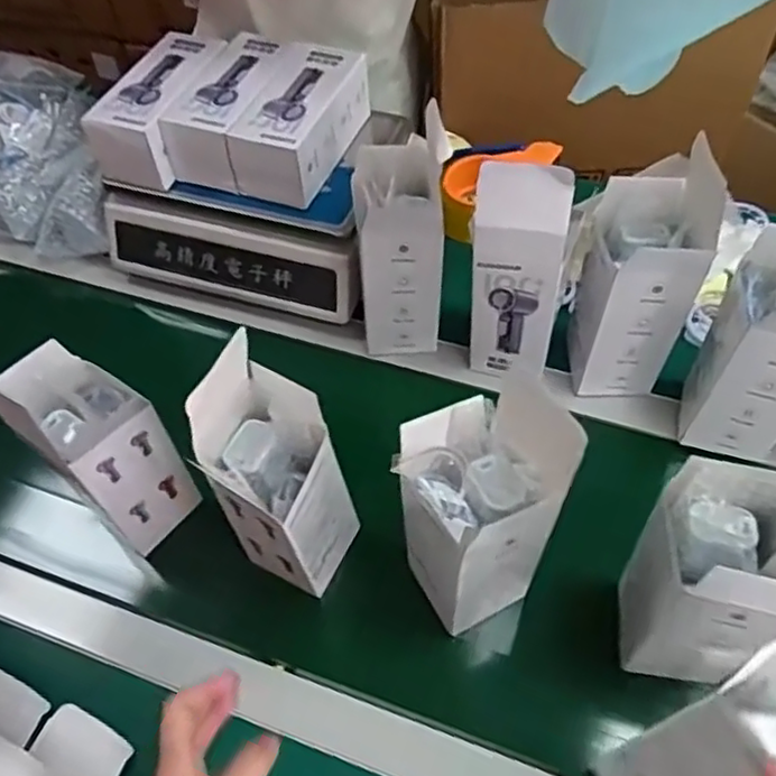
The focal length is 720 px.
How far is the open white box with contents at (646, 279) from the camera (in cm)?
62.0
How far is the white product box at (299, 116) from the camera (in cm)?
70.4
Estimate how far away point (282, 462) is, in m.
0.480
